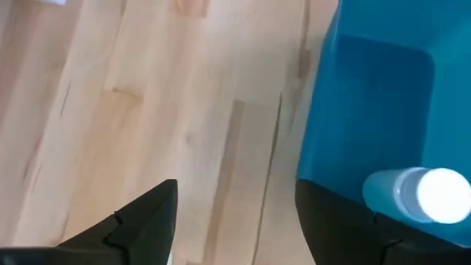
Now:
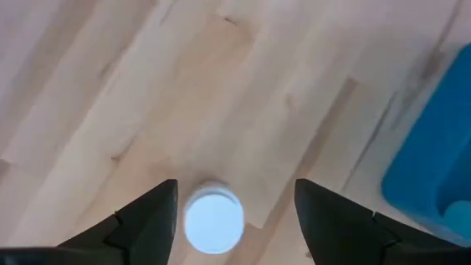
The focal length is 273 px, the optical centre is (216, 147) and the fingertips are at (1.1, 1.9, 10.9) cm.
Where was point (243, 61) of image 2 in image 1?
[139, 120]
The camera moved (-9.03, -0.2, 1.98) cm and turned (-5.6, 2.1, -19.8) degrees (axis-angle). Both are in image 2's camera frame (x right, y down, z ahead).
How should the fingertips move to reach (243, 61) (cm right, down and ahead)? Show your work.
Same point in image 1: (139, 120)
Lens distortion: small
Corrected for the turn = (139, 120) rotated by (5.6, -2.1, 19.8) degrees = (145, 66)
Disparity in x = 145 - 243 = -98 px
Pixels from centre = 145 - 216 = -71 px
Depth = (focal length × move right - pixels from centre × move ahead) / disparity = (273 × (-9.03) - (-71) × 1.98) / (-98) = (-2465.19 - (-140.58)) / (-98) = -2324.61 / (-98) = 23.7 cm
Right of the camera = (x - centre x) × depth / focal length = (243 - 216) × 23.7 / 273 = 2.3 cm
Down from the camera = (y - centre y) × depth / focal length = (61 - 147) × 23.7 / 273 = -7.5 cm
Offset = (right, down, depth) - fingertips = (2.3, -7.5, 23.7) - (1.1, 1.9, 10.9) = (1.2, -9.4, 12.8) cm
Between the fingers? no
